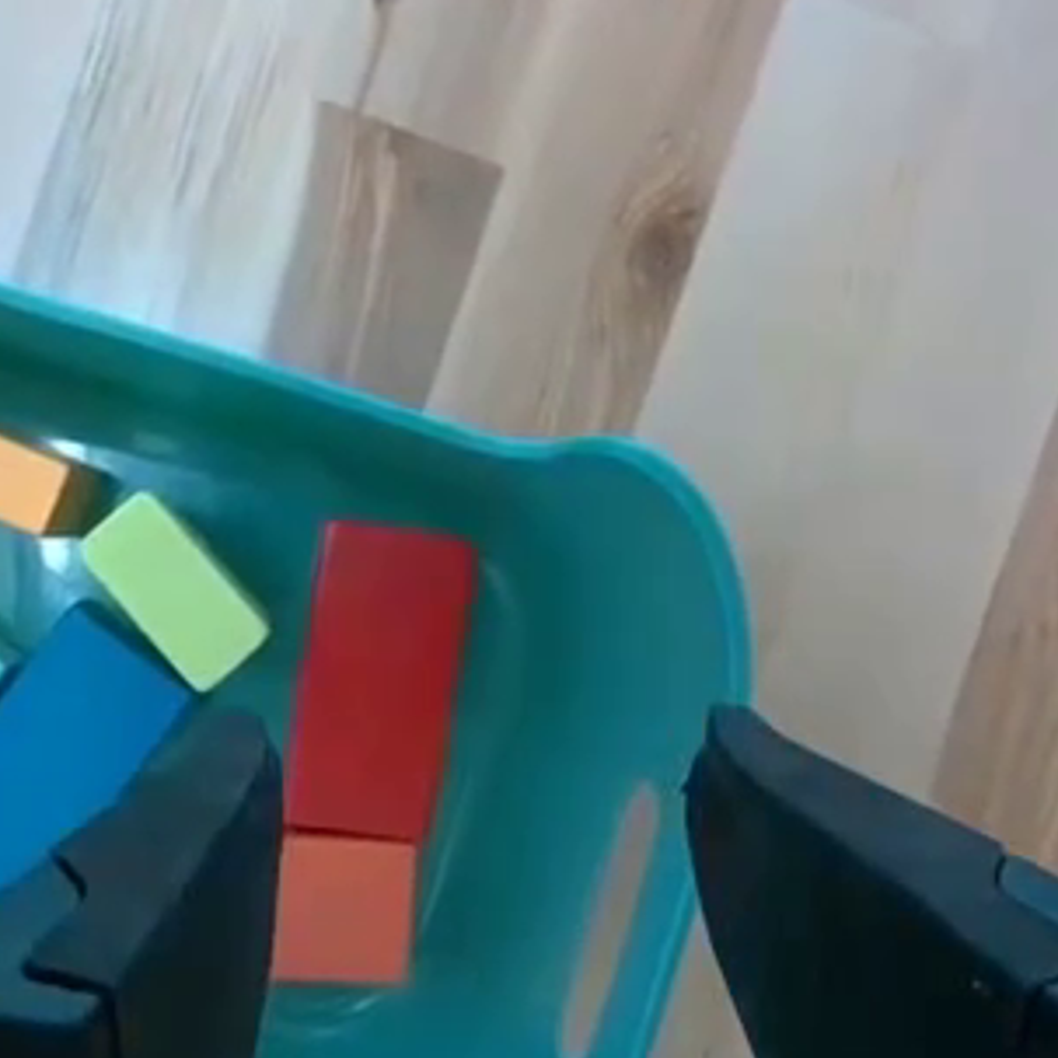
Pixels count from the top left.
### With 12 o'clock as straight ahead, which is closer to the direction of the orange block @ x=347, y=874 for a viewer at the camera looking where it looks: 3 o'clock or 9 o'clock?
9 o'clock

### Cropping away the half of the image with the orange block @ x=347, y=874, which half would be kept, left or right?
right

